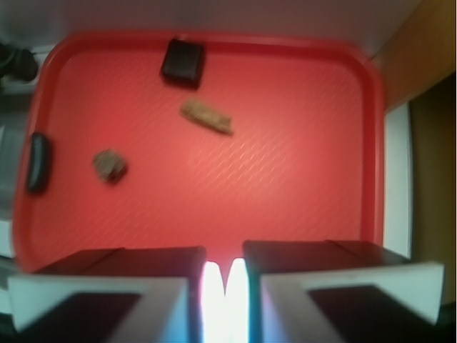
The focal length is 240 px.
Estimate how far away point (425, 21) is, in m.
0.185
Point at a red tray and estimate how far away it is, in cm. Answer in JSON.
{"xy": [300, 179], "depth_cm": 26.1}
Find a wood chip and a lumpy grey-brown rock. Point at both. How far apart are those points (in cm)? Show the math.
Wood chip: pixel (206, 118), depth ≈ 26.9 cm
Lumpy grey-brown rock: pixel (109, 164), depth ≈ 24.9 cm
Gap in the image plane ≈ 11.5 cm
Depth gap = 26.9 - 24.9 = 2.0 cm
Total distance = sqrt(gap in the image plane^2 + depth gap^2) = sqrt(11.5^2 + 2.0^2) = 11.7 cm
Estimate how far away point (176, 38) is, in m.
0.273
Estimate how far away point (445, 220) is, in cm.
21.3
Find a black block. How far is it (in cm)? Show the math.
Pixel: (183, 63)
Edge pixels: (178, 84), (188, 41)
Size in the image = sqrt((188 - 178)^2 + (84 - 41)^2) = 44 px
Real size ≈ 5.1 cm
Distance = focal length * real size / size in the image = 240 * 5.1 / 44 = 27.8 cm
